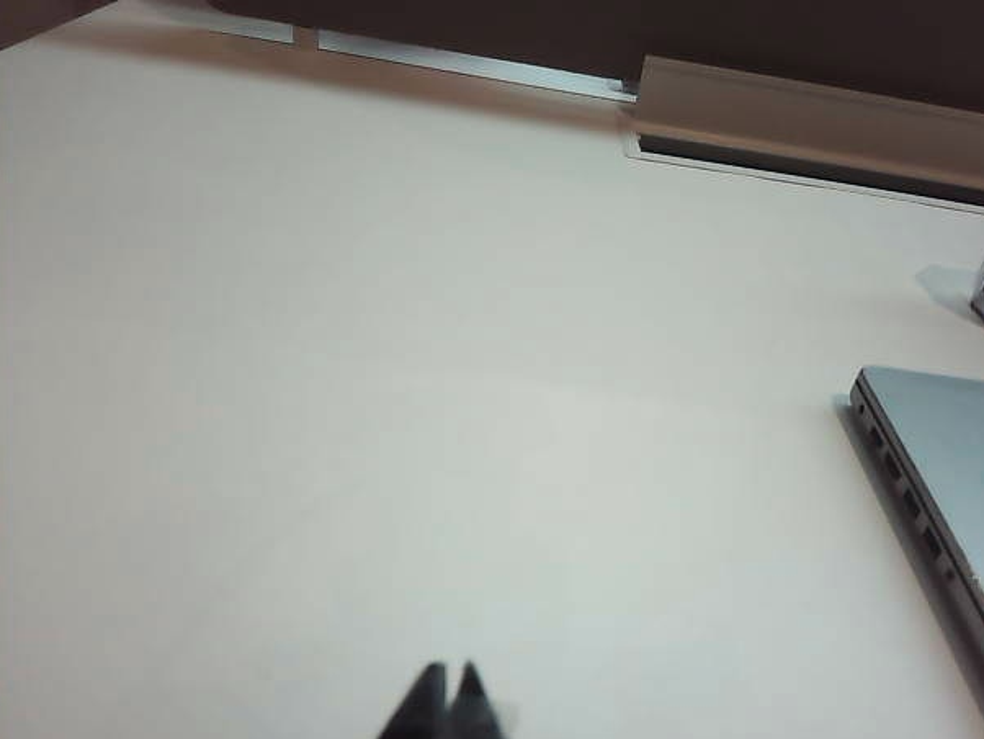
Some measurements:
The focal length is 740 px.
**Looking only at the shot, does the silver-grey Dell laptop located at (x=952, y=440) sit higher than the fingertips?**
Yes.

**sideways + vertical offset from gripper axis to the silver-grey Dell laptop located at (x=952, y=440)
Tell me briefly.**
Move the gripper 7.6 in right and 3.7 in down.

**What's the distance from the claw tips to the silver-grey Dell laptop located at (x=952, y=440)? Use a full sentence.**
The distance separating the silver-grey Dell laptop located at (x=952, y=440) from the fingertips is 11.8 in.

